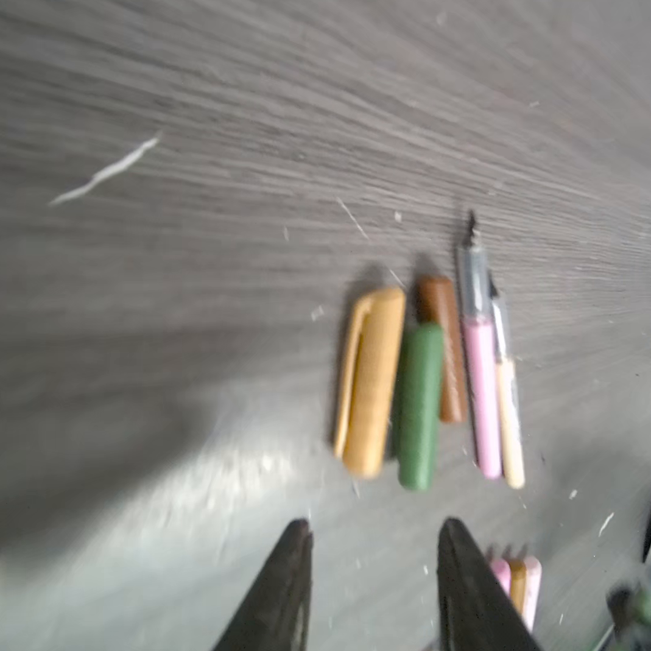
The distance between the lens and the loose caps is 14.7 centimetres.
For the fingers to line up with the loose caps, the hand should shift 1.8 centimetres to the right.
